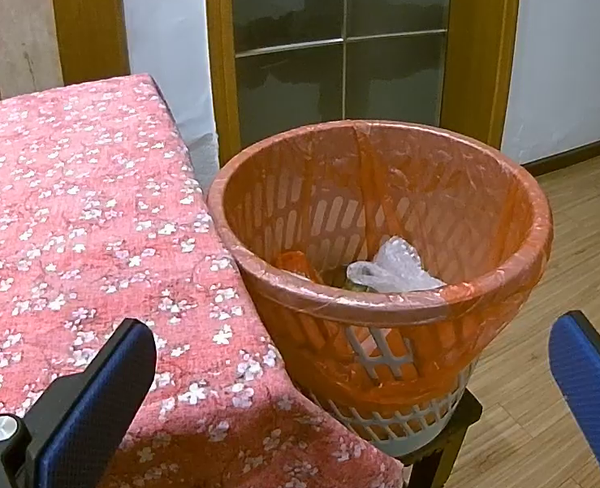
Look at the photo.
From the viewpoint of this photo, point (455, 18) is 162 centimetres away.
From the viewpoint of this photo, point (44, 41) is 95 centimetres away.
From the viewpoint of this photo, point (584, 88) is 179 centimetres away.
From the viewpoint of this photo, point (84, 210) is 36 centimetres away.
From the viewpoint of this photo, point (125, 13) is 100 centimetres away.
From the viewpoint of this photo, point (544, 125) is 180 centimetres away.
